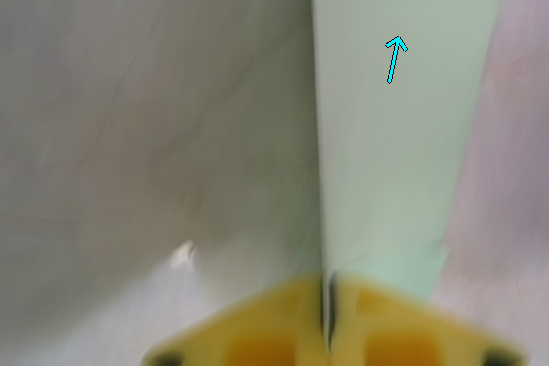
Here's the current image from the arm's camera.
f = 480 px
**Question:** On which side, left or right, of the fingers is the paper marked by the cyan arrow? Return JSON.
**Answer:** {"estimate": "right"}

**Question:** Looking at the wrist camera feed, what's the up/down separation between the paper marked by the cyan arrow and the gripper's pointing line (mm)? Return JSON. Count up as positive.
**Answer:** {"up_mm": 37}

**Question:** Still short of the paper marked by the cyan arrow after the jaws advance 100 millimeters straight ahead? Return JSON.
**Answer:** {"estimate": false}

